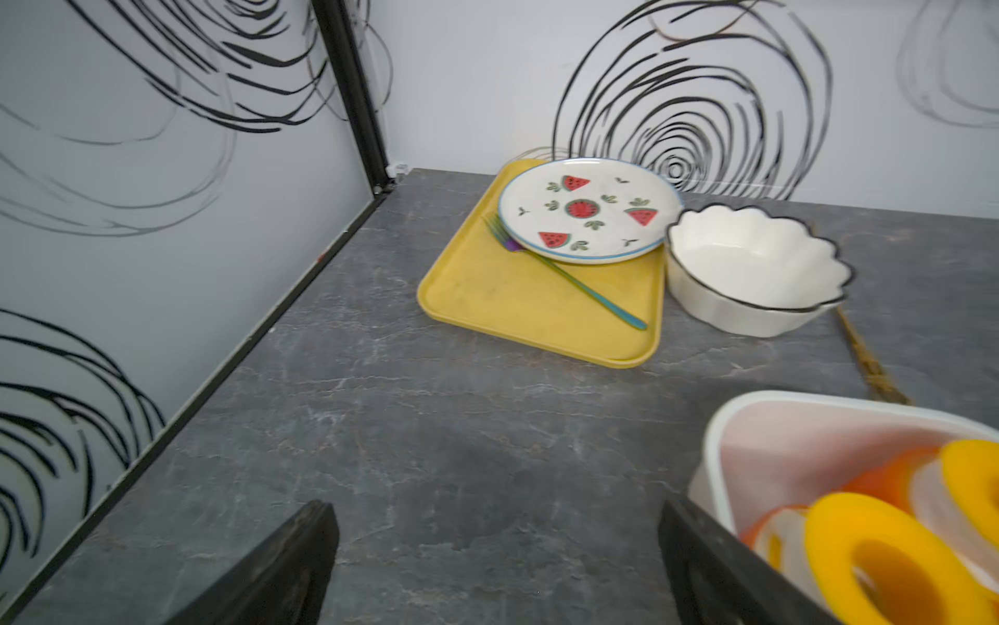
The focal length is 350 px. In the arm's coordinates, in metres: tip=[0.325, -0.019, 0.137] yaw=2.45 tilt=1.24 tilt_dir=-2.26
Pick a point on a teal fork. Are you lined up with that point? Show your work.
Teal fork: at (494, 224)
Spot straight below the gripper: (503, 598)
Gap right in the picture ~ -0.003 m
Gap up in the picture ~ 0.327 m
Picture right, in the arm's axes = (cos(yaw), sin(yaw)) = (cos(2.45), sin(2.45)) = (-0.770, 0.638)
Picture up, in the arm's axes = (-sin(yaw), cos(yaw)) = (-0.638, -0.770)
Move = gap right * picture right + gap up * picture up = -0.003 * (-0.770, 0.638) + 0.327 * (-0.638, -0.770) = (-0.206, -0.254) m
Target = tip + move = (0.325, -0.019) + (-0.206, -0.254) = (0.119, -0.273) m
Length of the move = sqrt((-0.206)**2 + (-0.254)**2) = 0.327 m
Lined up (within 0.02 m)? 0.327 >= 0.02, so no
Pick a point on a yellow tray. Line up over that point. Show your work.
Yellow tray: at (490, 289)
Spot straight below the gripper: (503, 598)
Gap right in the picture ~ -0.008 m
Gap up in the picture ~ 0.231 m
Picture right, in the arm's axes = (cos(yaw), sin(yaw)) = (cos(2.45), sin(2.45)) = (-0.770, 0.638)
Picture up, in the arm's axes = (-sin(yaw), cos(yaw)) = (-0.638, -0.770)
Move = gap right * picture right + gap up * picture up = -0.008 * (-0.770, 0.638) + 0.231 * (-0.638, -0.770) = (-0.141, -0.183) m
Target = tip + move = (0.325, -0.019) + (-0.141, -0.183) = (0.184, -0.202) m
Length of the move = sqrt((-0.141)**2 + (-0.183)**2) = 0.231 m
Already lined up (within 0.02 m)? 0.231 >= 0.02, so no
